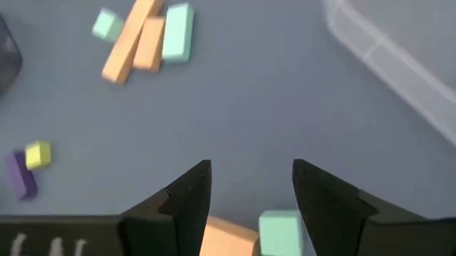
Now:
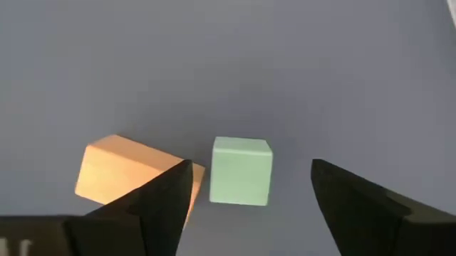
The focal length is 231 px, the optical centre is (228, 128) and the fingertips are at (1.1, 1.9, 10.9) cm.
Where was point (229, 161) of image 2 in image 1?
[271, 226]
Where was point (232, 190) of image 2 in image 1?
[276, 248]
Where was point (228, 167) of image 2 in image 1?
[271, 231]
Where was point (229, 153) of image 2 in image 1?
[270, 220]
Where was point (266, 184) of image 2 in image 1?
[297, 242]
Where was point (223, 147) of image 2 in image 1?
[266, 216]
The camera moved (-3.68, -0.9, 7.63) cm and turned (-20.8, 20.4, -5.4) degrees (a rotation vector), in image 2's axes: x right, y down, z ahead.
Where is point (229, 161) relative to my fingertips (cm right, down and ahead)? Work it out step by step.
Same point in image 1: (271, 226)
Lens distortion: small
Without the rotation = (271, 226) rotated by (20.8, -20.4, 5.4) degrees = (182, 136)
Disparity in x = 182 − 229 = -47 px
Pixels from centre = 182 − 228 = -46 px
Depth = (focal length × move right − pixels from centre × move ahead) ÷ disparity = (231 × (-3.68) − (-46) × 7.63) ÷ (-47) = (-850.08 − (-350.98)) ÷ (-47) = -499.1 ÷ (-47) = 10.6 cm
Right of the camera = (x − centre x) × depth ÷ focal length = (229 − 228) × 10.6 ÷ 231 = 0.0 cm
Down from the camera = (y − centre y) × depth ÷ focal length = (161 − 128) × 10.6 ÷ 231 = 1.5 cm
From the fingertips = (right, down, depth) − fingertips = (0.0, 1.5, 10.6) − (1.1, 1.9, 10.9) = (-1.1, -0.4, -0.3) cm
Is that point where the fingertips would close? yes
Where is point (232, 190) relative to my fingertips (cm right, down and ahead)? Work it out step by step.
Same point in image 1: (276, 248)
Lens distortion: small
Without the rotation = (276, 248) rotated by (20.8, -20.4, 5.4) degrees = (185, 154)
Disparity in x = 185 − 232 = -47 px
Pixels from centre = 185 − 228 = -43 px
Depth = (focal length × move right − pixels from centre × move ahead) ÷ disparity = (231 × (-3.68) − (-43) × 7.63) ÷ (-47) = (-850.08 − (-328.09)) ÷ (-47) = -521.99 ÷ (-47) = 11.1 cm
Right of the camera = (x − centre x) × depth ÷ focal length = (232 − 228) × 11.1 ÷ 231 = 0.2 cm
Down from the camera = (y − centre y) × depth ÷ focal length = (190 − 128) × 11.1 ÷ 231 = 3.0 cm
From the fingertips = (right, down, depth) − fingertips = (0.2, 3.0, 11.1) − (1.1, 1.9, 10.9) = (-0.9, 1.1, 0.2) cm
Is that point where the fingertips would close? maybe
